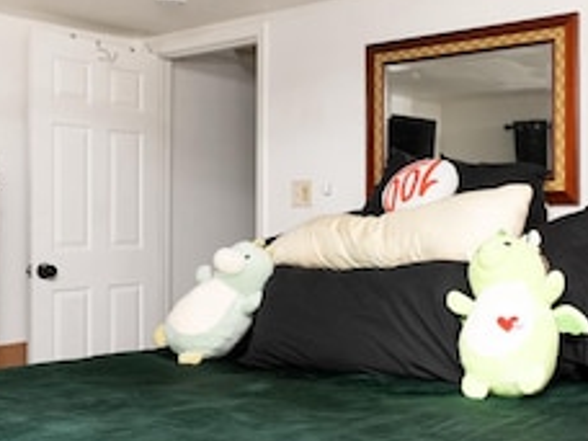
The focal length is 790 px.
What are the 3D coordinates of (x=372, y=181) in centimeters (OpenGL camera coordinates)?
(38, 18, -367)

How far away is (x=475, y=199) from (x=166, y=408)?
1.12 metres

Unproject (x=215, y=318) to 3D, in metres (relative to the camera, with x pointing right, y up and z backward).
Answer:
(-0.24, -0.31, -2.50)

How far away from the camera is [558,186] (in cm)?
306

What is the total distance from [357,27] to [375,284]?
1.85 meters

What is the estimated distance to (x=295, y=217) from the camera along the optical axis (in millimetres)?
4006

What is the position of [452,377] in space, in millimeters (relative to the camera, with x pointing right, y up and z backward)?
(426, -421, -2054)

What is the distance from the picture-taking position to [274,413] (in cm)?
175

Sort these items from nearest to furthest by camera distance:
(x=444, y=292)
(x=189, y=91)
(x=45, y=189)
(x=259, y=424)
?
(x=259, y=424), (x=444, y=292), (x=45, y=189), (x=189, y=91)

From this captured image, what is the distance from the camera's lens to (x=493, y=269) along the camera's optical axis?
202 centimetres

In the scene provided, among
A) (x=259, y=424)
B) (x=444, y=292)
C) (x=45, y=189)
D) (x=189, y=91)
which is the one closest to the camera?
(x=259, y=424)

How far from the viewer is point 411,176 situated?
2745 millimetres

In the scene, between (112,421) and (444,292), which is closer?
(112,421)

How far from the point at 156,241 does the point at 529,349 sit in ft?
10.1

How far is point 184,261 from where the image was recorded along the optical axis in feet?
16.5

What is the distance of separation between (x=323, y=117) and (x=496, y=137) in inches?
38.6

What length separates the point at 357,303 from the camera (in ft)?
7.46

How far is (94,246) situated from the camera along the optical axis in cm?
431

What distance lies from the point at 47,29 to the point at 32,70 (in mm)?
326

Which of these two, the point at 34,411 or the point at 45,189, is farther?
the point at 45,189

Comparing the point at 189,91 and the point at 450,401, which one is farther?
the point at 189,91

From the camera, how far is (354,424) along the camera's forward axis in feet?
5.41

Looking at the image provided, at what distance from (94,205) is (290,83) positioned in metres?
1.24
